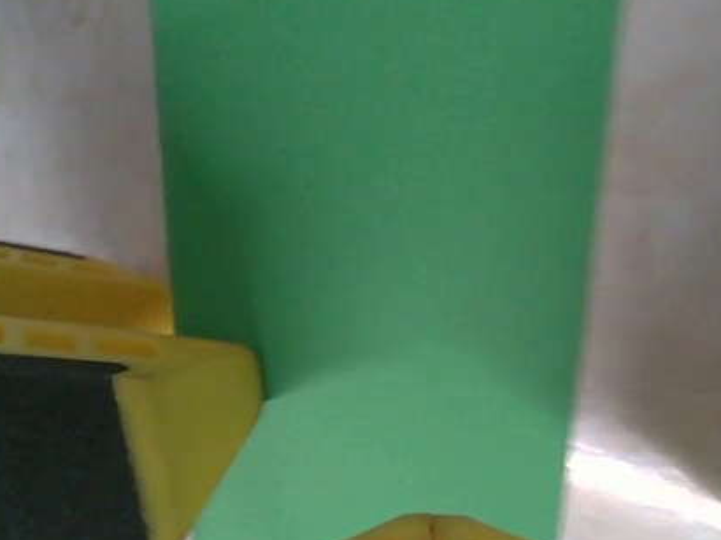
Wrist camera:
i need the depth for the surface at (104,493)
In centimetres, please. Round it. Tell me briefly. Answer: The depth is 11 centimeters.
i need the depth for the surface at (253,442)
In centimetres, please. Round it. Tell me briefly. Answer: The depth is 17 centimeters.
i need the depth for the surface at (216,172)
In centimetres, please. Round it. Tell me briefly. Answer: The depth is 16 centimeters.
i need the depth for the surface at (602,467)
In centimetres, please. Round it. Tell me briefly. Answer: The depth is 10 centimeters.
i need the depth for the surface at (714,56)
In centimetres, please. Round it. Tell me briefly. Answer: The depth is 8 centimeters.
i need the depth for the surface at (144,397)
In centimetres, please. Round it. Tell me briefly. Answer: The depth is 11 centimeters.
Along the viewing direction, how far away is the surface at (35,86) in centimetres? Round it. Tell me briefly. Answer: 22 centimeters or so.
